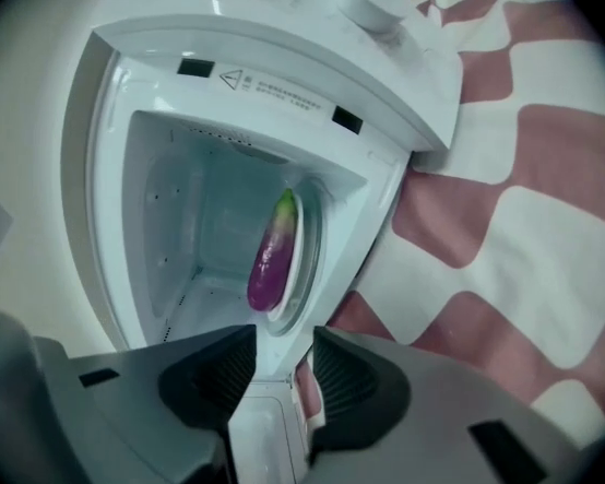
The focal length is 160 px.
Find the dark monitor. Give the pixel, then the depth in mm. No dark monitor in view, so I can't say.
By what amount is the spot at pixel (226, 166) deeper than the eggplant located at (272, 259), in mm? 110 mm
What is the depth value of the spot at pixel (137, 250), in mm? 109 mm
What's the as-the-crow-flies distance from the spot at pixel (357, 106) to the spot at pixel (244, 232), in mm? 341 mm
